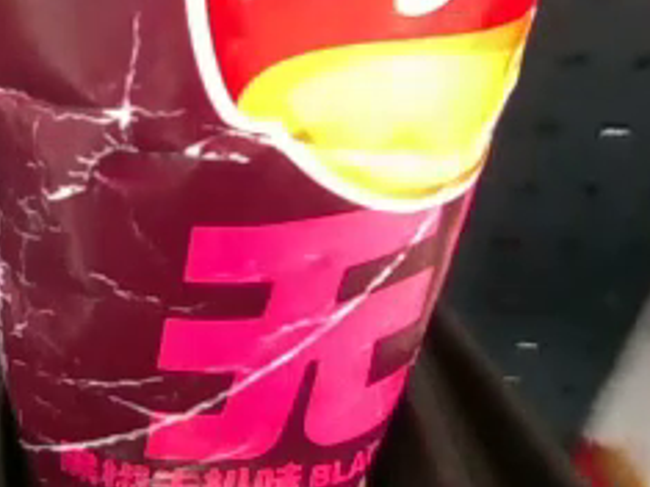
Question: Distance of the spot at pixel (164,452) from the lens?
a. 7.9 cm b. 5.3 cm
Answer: a.

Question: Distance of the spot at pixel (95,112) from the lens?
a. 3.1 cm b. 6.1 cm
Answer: b.

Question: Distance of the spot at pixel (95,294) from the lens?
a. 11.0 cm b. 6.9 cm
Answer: b.

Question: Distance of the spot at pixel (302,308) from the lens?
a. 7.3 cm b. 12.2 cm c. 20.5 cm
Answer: a.

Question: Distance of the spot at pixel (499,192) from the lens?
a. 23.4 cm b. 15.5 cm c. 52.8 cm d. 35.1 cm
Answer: d.

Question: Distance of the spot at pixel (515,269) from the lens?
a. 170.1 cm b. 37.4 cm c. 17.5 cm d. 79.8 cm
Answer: b.

